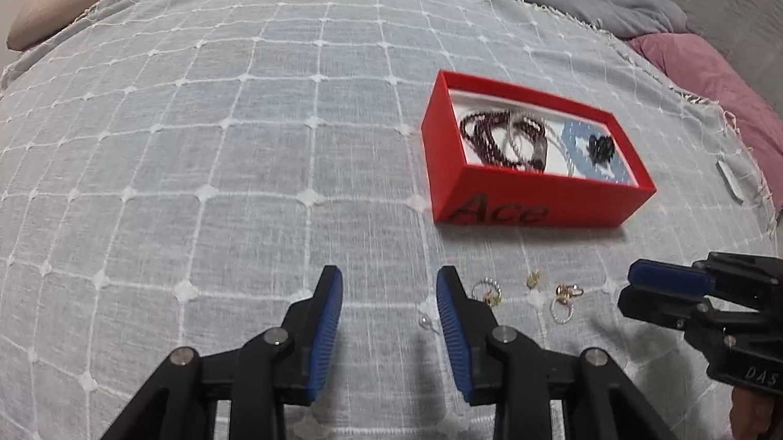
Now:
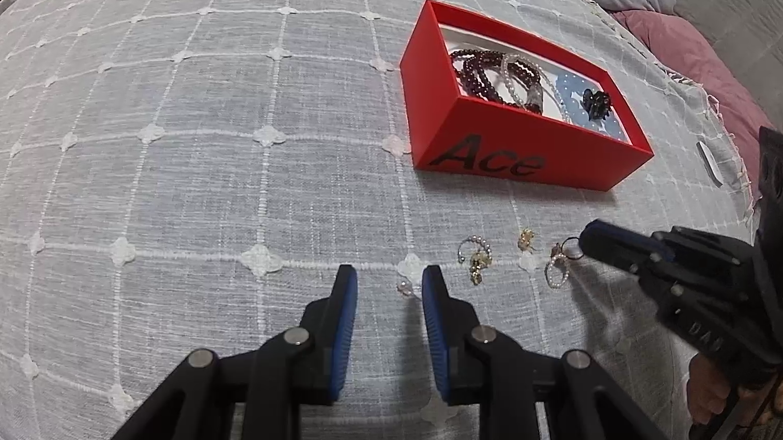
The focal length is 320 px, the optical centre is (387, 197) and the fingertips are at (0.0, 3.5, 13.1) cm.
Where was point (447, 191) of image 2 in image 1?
[462, 240]
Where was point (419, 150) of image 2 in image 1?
[438, 206]
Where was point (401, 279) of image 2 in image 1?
[422, 316]
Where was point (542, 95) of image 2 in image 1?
[546, 148]
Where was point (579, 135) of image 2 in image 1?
[579, 184]
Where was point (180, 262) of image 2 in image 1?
[238, 301]
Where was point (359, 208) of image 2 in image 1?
[388, 258]
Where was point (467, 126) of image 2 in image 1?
[475, 188]
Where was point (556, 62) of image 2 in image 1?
[562, 111]
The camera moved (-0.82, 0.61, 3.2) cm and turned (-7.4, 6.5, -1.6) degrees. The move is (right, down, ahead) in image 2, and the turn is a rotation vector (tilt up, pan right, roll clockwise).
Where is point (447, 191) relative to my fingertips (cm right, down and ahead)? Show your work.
In image 1: (462, 240)
Lens distortion: too large to triangulate
Depth ≈ 17.6 cm
Right of the camera = (x - centre x) × depth / focal length = (447 - 387) × 17.6 / 320 = 3.3 cm
Down from the camera = (y - centre y) × depth / focal length = (191 - 197) × 17.6 / 320 = -0.3 cm
Offset = (right, down, depth) - fingertips = (3.3, -0.3, 17.6) - (0.0, 3.5, 13.1) = (3.3, -3.8, 4.5) cm
Between the fingers? no
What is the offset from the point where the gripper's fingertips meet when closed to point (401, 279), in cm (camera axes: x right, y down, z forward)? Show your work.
In image 1: (422, 316)
Lens distortion: too large to triangulate
Depth ≈ 14.5 cm
Right of the camera = (x - centre x) × depth / focal length = (401 - 387) × 14.5 / 320 = 0.6 cm
Down from the camera = (y - centre y) × depth / focal length = (279 - 197) × 14.5 / 320 = 3.7 cm
Offset = (right, down, depth) - fingertips = (0.6, 3.7, 14.5) - (0.0, 3.5, 13.1) = (0.6, 0.2, 1.4) cm
Between the fingers? maybe
